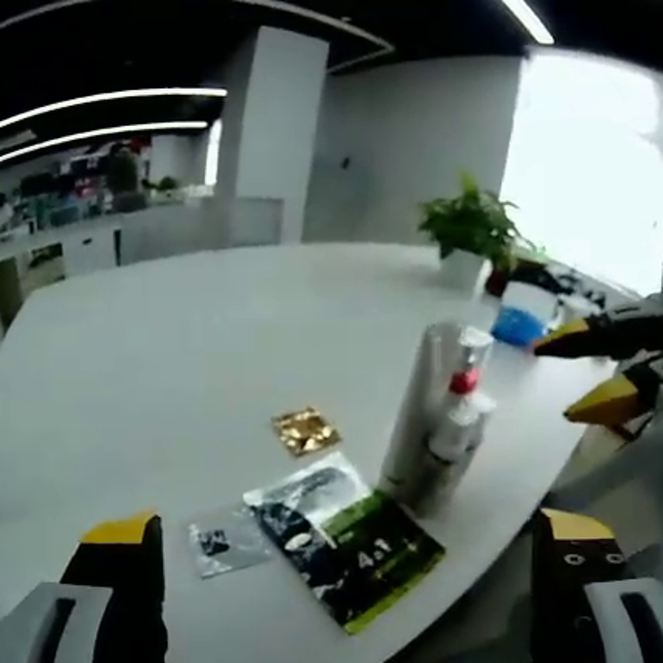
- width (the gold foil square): 6.0 centimetres
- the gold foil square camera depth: 37.7 centimetres
